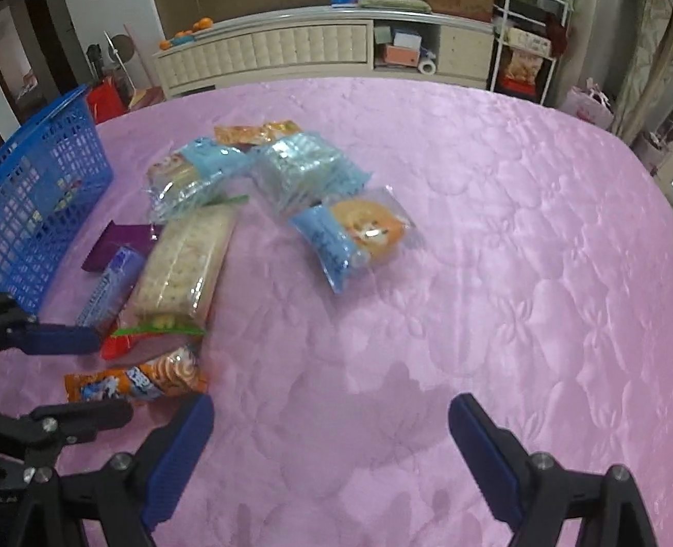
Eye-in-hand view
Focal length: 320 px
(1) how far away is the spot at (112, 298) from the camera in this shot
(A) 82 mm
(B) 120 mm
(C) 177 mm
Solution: C
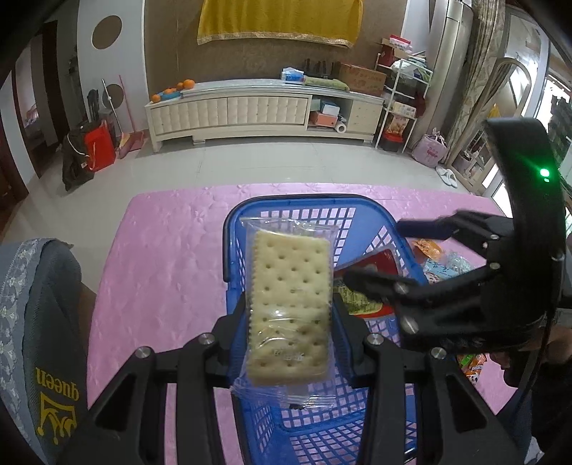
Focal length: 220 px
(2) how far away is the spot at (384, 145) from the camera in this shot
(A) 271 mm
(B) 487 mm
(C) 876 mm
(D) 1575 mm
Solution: D
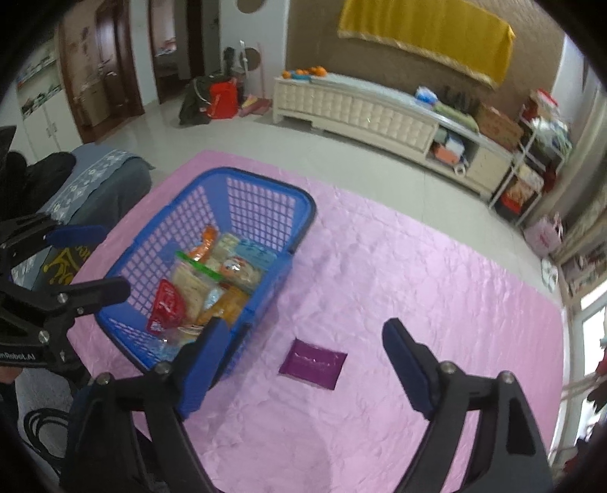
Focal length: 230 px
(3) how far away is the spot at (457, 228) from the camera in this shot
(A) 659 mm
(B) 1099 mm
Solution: B
